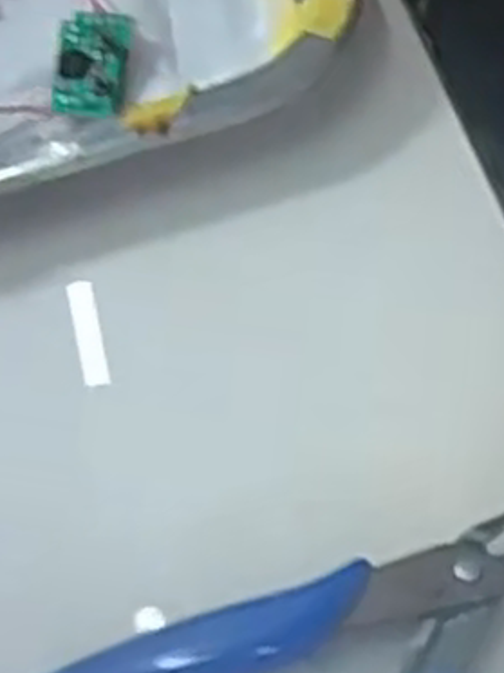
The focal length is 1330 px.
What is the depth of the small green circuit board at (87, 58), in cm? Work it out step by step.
Edges: (91, 11), (91, 118)
Real size ≈ 2.7 cm
Size in the image = 118 - 11 = 107 px
Distance = focal length * real size / size in the image = 1330 * 2.7 / 107 = 33.6 cm
